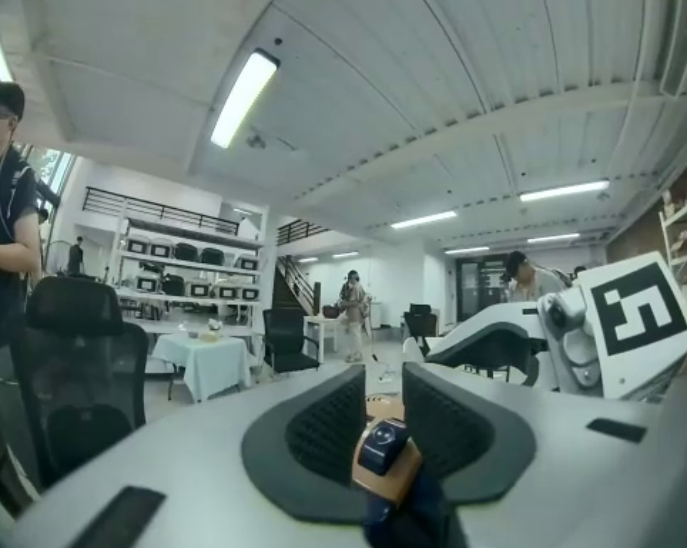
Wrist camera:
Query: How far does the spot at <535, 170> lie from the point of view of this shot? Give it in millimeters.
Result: 1990 millimeters
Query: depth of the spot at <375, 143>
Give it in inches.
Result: 86.4 inches
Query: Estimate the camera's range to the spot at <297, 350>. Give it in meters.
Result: 2.542 meters
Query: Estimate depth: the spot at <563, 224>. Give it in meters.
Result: 3.224 meters
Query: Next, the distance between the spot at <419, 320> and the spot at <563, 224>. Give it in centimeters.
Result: 420.7 centimeters
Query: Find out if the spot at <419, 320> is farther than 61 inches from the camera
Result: yes
